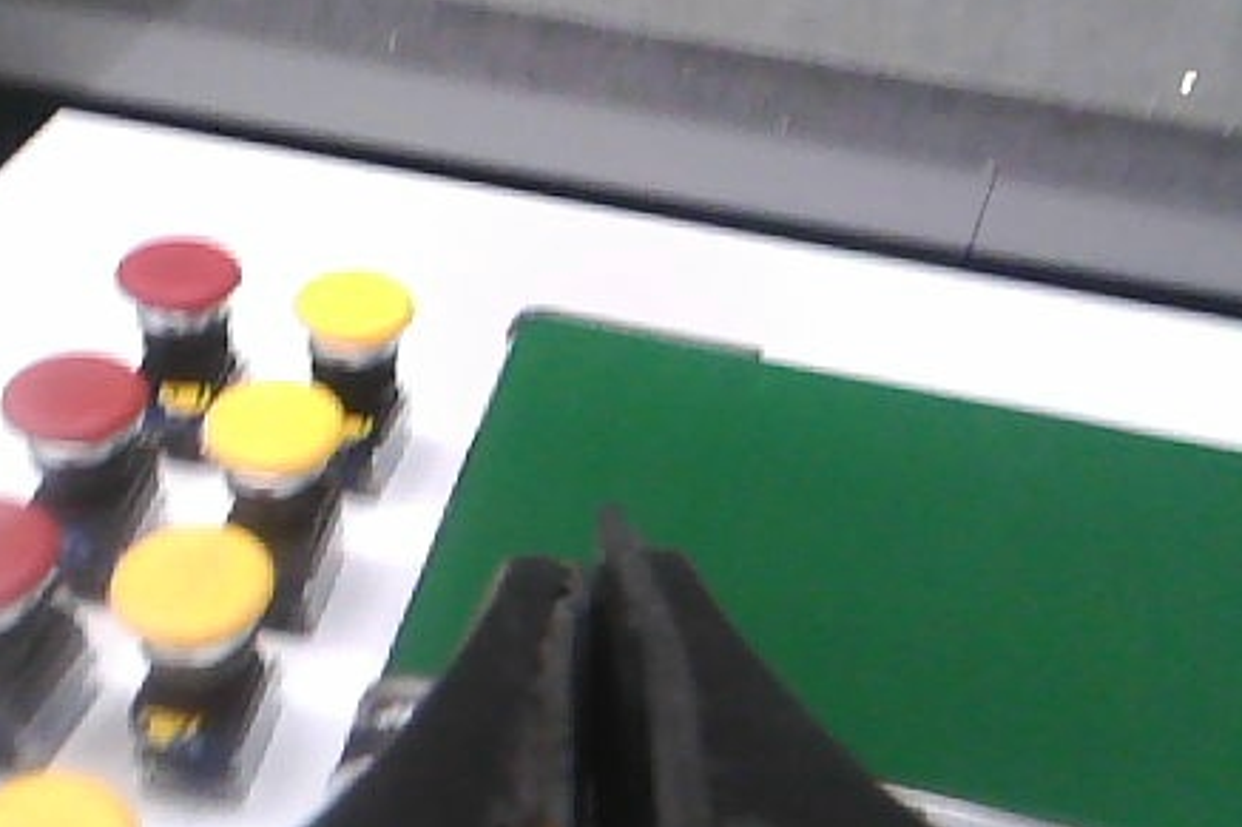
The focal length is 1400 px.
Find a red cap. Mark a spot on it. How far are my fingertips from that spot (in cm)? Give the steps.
Where the fingertips would meet: at (580, 727), depth ≈ 11.6 cm
Red cap: at (75, 399), depth ≈ 39.1 cm
Forward = object depth − fingertip depth = 39.1 − 11.6 = 27.5 cm
Right of the fingertips ≈ -14.1 cm
Down from the fingertips ≈ -1.3 cm
Distance = √(forward² + right² + down²) = √(27.5² + (-14.1)² + (-1.3)²) = 30.9 cm
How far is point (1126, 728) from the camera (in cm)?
34.4
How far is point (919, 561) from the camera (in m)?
0.38
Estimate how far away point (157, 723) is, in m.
0.36
